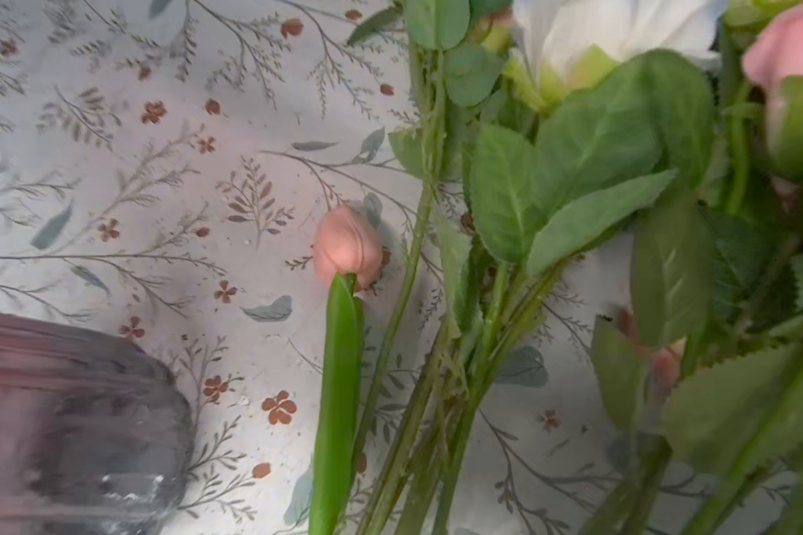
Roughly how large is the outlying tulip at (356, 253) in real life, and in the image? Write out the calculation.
Actual size ≈ 3.7 cm
Edges: (315, 231), (381, 267)
Apparent size = √((381 - 315)² + (267 - 231)²) = 75 px
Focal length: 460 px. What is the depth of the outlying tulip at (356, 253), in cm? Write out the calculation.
Distance from the camera = focal length × actual size / apparent size = 460 × 3.7 / 75 = 22.7 cm
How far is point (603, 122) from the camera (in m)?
0.165
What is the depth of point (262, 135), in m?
0.282
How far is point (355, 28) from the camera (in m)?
0.298
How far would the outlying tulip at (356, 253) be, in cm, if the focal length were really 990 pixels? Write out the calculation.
Distance from the camera = focal length × actual size / apparent size = 990 × 3.7 / 75 = 48.8 cm
